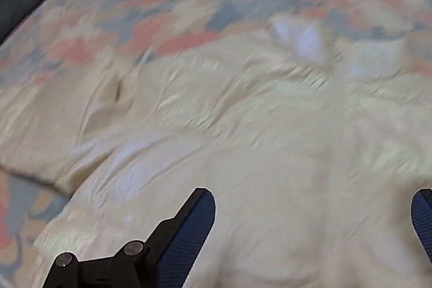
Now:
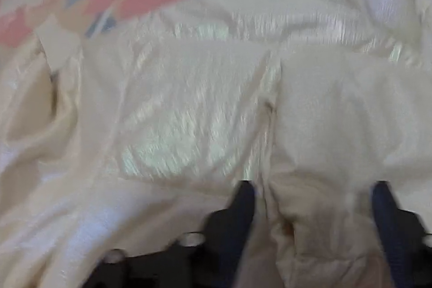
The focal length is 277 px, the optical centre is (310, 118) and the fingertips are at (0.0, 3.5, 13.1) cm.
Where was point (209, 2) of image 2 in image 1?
[212, 49]
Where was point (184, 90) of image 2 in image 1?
[193, 91]
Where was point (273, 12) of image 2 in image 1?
[243, 55]
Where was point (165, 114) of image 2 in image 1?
[183, 100]
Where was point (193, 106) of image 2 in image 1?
[196, 98]
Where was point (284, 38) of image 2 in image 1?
[246, 68]
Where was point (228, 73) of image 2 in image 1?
[216, 84]
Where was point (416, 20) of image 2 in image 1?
[329, 56]
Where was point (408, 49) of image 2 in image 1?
[322, 73]
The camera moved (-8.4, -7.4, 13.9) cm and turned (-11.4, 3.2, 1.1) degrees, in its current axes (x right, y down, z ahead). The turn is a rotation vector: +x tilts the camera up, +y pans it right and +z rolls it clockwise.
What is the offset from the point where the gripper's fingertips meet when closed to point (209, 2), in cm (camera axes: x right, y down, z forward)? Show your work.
Same point in image 1: (212, 49)
Lens distortion: too large to triangulate
Depth: about 18.1 cm
Right of the camera: about -7.4 cm
Down from the camera: about -8.5 cm
Offset = (right, down, depth) - fingertips = (-7.4, -8.5, 18.1) - (0.0, 3.5, 13.1) = (-7.4, -12.0, 5.0) cm
If I closed now, would that point be between the fingertips? no
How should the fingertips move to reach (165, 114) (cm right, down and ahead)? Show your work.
Same point in image 1: (183, 100)
Lens distortion: large, but it mostly cancels out here
Corrected for the turn = (183, 100) rotated by (11.4, -3.2, -1.1) degrees = (158, 45)
Shift in y = 45 - 114 = -69 px
Pixels from centre = 45 - 118 = -73 px
Depth = (focal length * move down - pixels from centre * move ahead) / shift = (277 * (-7.4) - (-73) * 13.9) / (-69) = (-2049.8 - (-1014.7)) / (-69) = -1035.1 / (-69) = 15.0 cm
Right of the camera: about -8.6 cm
Down from the camera: about -0.3 cm
Offset = (right, down, depth) - fingertips = (-8.6, -0.3, 15.0) - (0.0, 3.5, 13.1) = (-8.6, -3.8, 1.9) cm
If I closed now, would that point be between the fingertips? no
